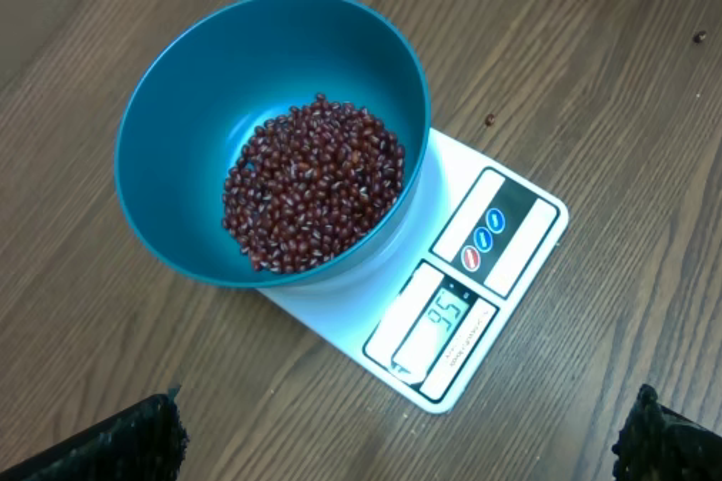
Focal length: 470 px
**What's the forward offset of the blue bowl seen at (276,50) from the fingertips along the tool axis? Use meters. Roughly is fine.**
approximately 0.24 meters

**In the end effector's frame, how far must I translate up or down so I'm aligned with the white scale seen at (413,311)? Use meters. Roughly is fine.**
0.08 meters down

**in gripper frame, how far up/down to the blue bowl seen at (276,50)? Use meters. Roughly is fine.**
0.06 meters up

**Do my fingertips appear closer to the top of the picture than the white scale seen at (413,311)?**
no

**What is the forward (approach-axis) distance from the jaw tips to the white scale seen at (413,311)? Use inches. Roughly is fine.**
approximately 6 inches

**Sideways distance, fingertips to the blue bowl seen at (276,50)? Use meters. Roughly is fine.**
0.08 meters left

